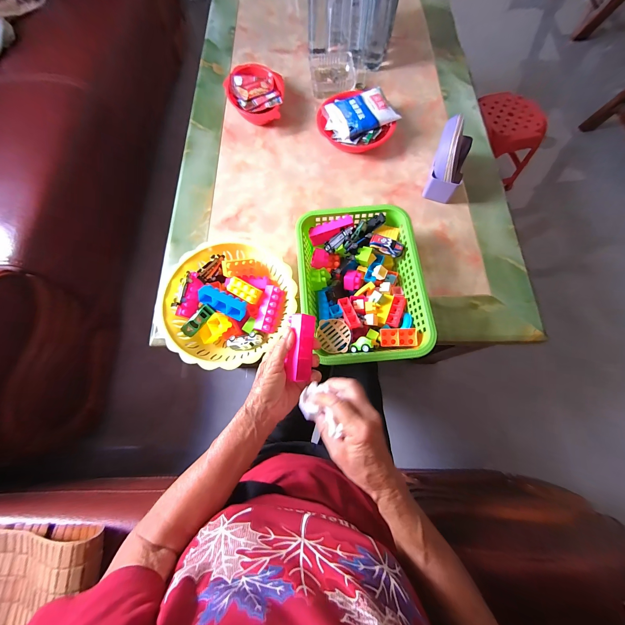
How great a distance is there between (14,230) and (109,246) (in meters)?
0.245

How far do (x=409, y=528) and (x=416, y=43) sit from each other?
114.1cm

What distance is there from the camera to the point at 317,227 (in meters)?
0.525

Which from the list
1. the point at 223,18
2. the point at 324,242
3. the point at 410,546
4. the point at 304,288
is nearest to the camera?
the point at 410,546

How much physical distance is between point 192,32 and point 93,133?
1305mm

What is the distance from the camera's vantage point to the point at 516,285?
546mm

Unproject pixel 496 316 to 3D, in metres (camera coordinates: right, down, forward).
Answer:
(0.363, 0.008, 0.519)

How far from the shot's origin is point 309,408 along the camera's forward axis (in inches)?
12.55

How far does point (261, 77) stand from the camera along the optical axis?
27.36 inches

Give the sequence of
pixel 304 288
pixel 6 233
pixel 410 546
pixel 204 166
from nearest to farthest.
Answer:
pixel 410 546
pixel 304 288
pixel 204 166
pixel 6 233

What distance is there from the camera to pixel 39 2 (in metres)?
1.039

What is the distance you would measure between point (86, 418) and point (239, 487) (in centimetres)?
79.0

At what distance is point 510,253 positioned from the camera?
0.557m

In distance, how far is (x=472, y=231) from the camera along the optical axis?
579 mm

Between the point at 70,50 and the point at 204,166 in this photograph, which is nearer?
the point at 204,166

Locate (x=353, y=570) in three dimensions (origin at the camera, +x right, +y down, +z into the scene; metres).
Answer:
(0.037, 0.233, 0.237)

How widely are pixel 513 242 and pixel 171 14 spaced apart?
1963mm

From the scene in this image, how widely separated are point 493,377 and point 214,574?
96.7cm

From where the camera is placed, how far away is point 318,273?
48.9cm

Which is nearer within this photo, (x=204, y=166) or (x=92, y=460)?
(x=204, y=166)

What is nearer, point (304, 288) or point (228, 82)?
point (304, 288)

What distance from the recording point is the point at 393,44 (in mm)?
778

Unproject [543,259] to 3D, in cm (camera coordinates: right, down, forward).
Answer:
(131.0, -30.2, 148.6)
